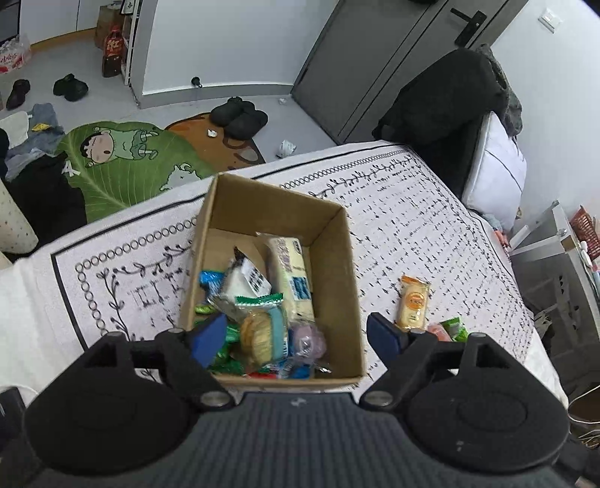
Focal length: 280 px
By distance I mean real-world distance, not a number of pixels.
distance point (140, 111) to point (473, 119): 1.259 m
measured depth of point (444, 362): 0.083 m
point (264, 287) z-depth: 0.302 m
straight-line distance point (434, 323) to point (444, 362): 0.369 m
